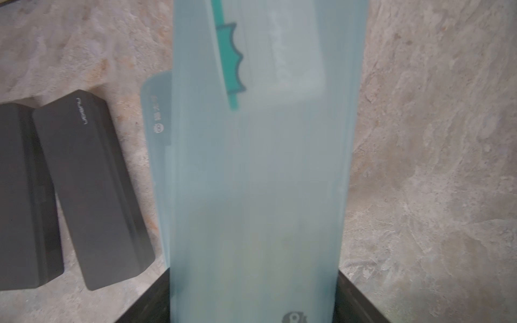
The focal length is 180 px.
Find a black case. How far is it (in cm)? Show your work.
Position in the image: (74, 125)
Edges: (65, 96), (123, 279)
Apparent size = sqrt((123 - 65)**2 + (279 - 96)**2) = 192 px
Physical size ~ 19.9 cm
Distance from the camera = focal length * physical size / apparent size = 180 * 19.9 / 192 = 18.7 cm
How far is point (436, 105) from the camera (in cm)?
18.7
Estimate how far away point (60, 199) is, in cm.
20.4
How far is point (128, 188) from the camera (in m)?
0.21
